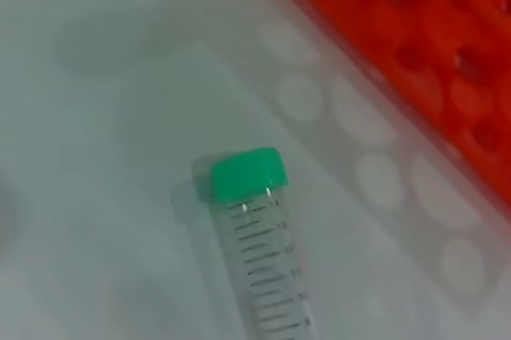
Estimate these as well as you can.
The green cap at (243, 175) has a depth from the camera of 19.8 cm.
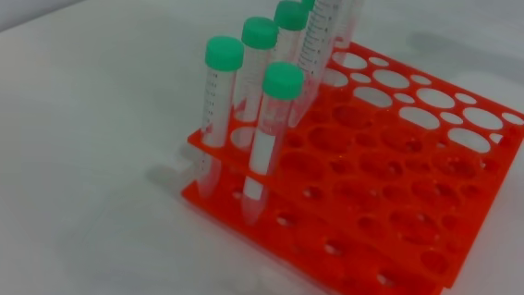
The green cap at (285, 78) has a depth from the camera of 28.6 cm.
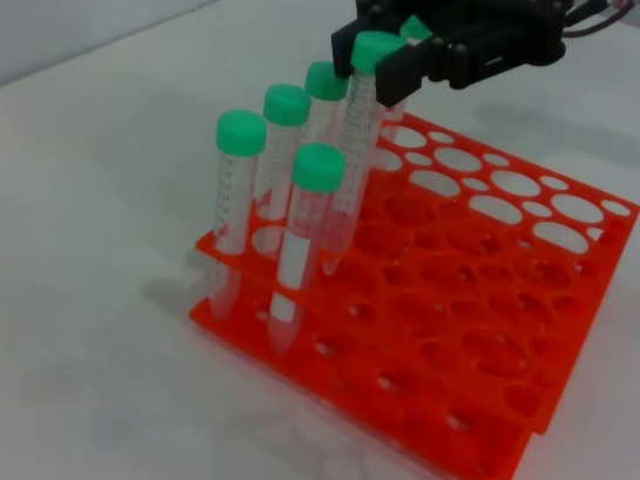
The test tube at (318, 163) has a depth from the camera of 27.8 cm.
